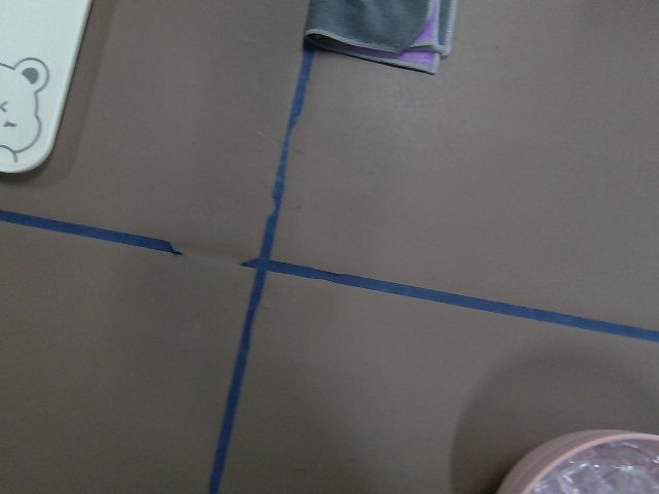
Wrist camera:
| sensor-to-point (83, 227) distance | 42.9 cm. |
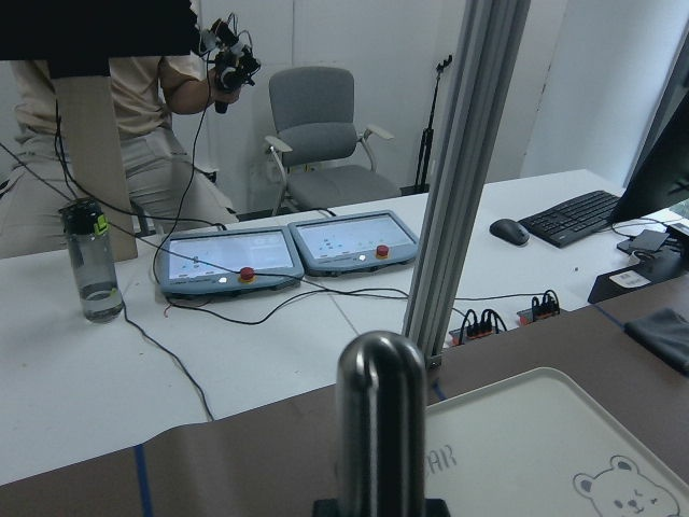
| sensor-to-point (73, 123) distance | 85.7 cm. |
